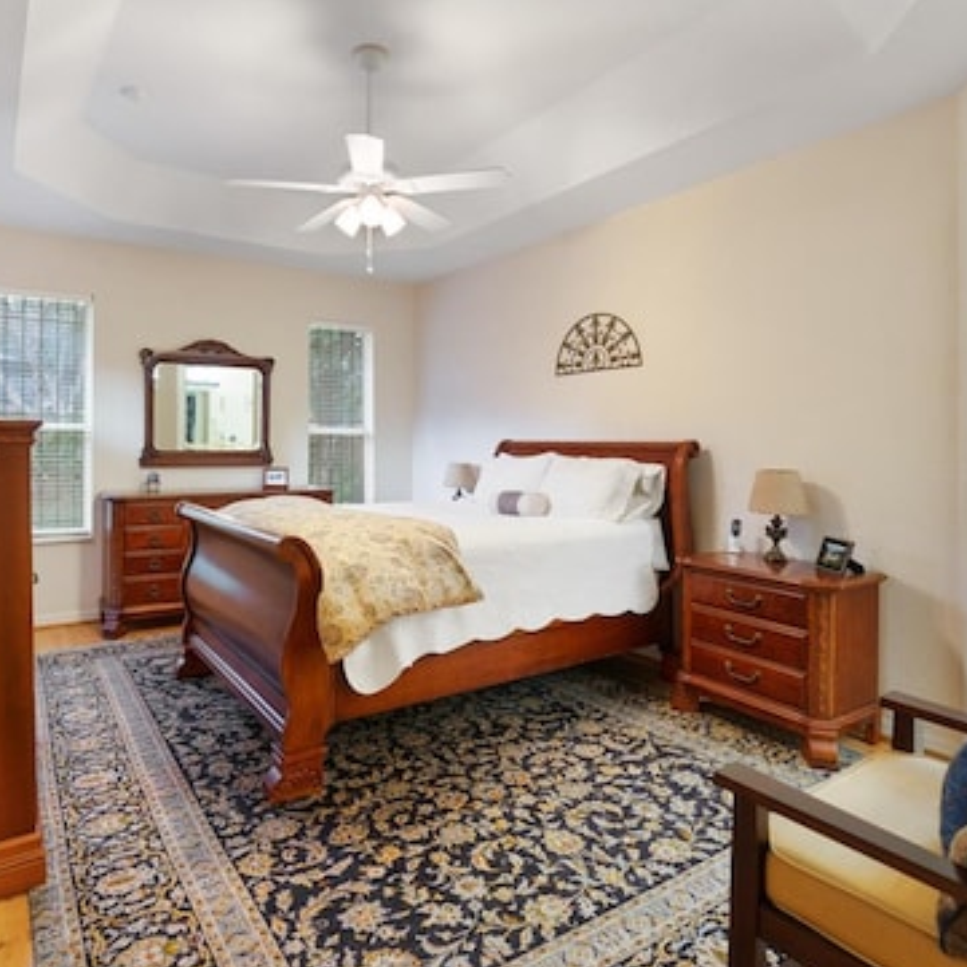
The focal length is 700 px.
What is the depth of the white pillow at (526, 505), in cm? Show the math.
Edges: (495, 503), (551, 504)
True size: about 32.0 cm
Apparent size = sqrt((551 - 495)^2 + (504 - 503)^2) = 56 px
Depth = focal length * true size / apparent size = 700 * 32.0 / 56 = 400.0 cm
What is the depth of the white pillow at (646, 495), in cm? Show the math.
Edges: (656, 463), (641, 519)
True size: about 31.3 cm
Apparent size = sqrt((656 - 641)^2 + (519 - 463)^2) = 58 px
Depth = focal length * true size / apparent size = 700 * 31.3 / 58 = 377.8 cm
